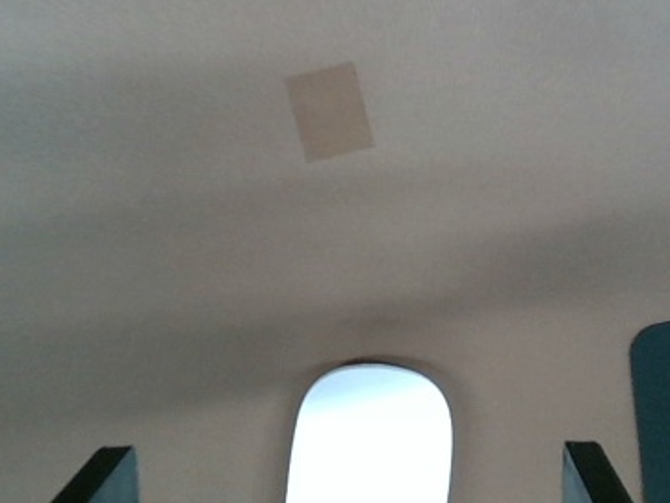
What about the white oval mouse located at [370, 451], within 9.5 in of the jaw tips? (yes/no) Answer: yes
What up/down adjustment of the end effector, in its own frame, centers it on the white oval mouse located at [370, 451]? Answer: down: 1.7 in
